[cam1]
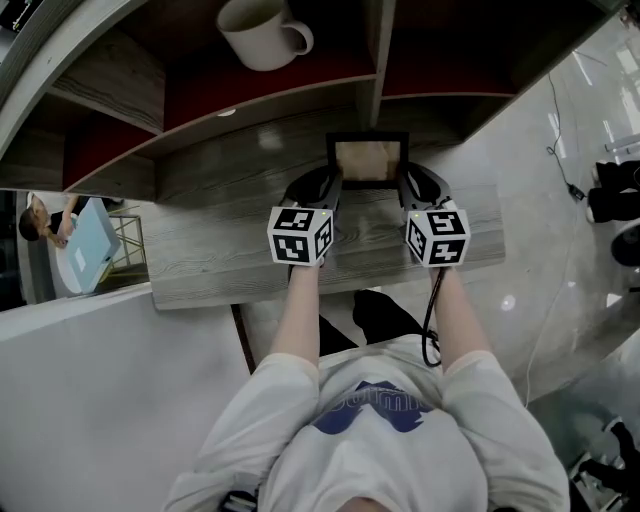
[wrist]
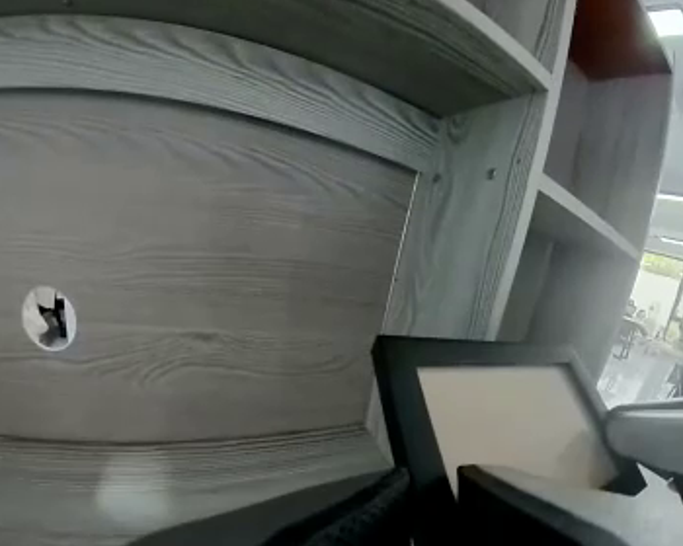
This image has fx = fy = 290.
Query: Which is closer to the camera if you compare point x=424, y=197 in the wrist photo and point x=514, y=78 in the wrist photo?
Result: Point x=514, y=78 in the wrist photo
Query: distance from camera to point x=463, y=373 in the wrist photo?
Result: 116 mm
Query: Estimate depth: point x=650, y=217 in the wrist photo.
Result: 236 mm
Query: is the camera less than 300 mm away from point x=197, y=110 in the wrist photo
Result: Yes
